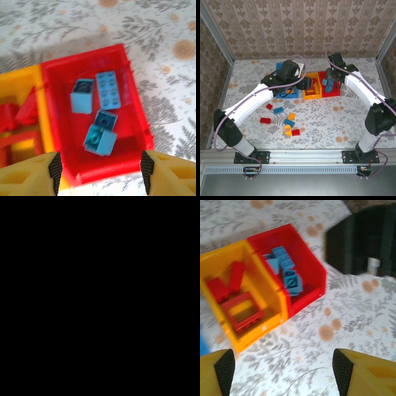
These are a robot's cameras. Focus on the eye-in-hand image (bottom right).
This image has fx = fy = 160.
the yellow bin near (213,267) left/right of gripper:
left
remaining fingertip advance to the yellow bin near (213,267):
23.6 cm
